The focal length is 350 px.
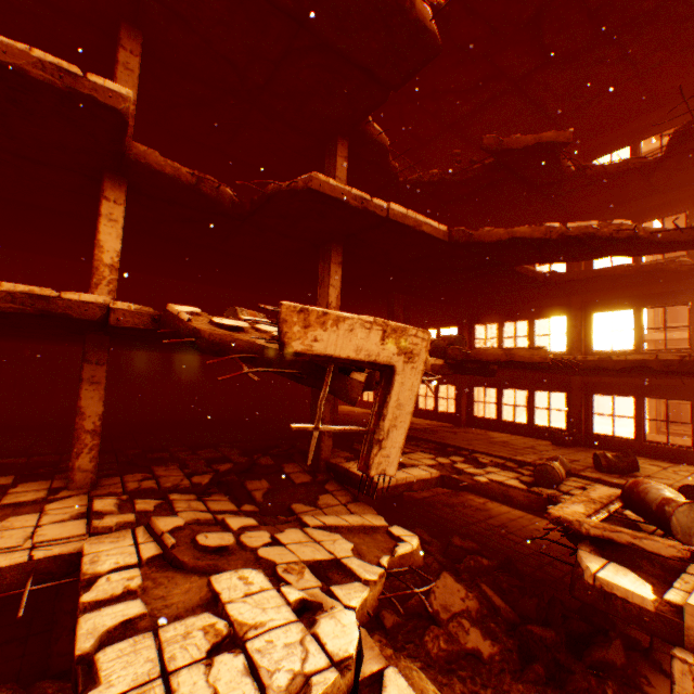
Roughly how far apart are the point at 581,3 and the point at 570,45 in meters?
1.16

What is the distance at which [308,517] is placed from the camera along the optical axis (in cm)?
616

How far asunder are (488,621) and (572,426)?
889 centimetres

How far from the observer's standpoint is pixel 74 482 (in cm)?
599

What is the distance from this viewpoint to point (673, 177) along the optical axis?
10.6 m

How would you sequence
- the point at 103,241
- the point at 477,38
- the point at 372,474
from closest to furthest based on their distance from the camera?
the point at 372,474 < the point at 103,241 < the point at 477,38

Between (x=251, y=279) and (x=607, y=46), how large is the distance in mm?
12945

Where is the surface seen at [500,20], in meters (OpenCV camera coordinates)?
(3.93, -8.38, 8.90)

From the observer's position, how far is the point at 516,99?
11.6 metres

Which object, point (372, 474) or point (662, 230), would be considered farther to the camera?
point (662, 230)

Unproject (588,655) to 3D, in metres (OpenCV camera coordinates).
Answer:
(4.03, 5.15, 5.79)

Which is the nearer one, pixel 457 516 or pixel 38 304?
pixel 38 304

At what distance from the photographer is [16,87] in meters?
4.62

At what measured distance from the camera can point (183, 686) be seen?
243cm

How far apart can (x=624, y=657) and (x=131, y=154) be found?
480 inches

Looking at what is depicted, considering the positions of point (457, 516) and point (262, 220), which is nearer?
point (262, 220)

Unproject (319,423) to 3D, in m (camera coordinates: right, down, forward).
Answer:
(-0.29, 0.79, 3.61)

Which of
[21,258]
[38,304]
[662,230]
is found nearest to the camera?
[38,304]

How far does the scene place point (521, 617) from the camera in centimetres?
677

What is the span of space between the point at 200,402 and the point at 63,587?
8.93m

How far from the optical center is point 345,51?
23.1 ft

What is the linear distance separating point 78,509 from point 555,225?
1035 cm

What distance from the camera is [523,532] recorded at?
39.7ft
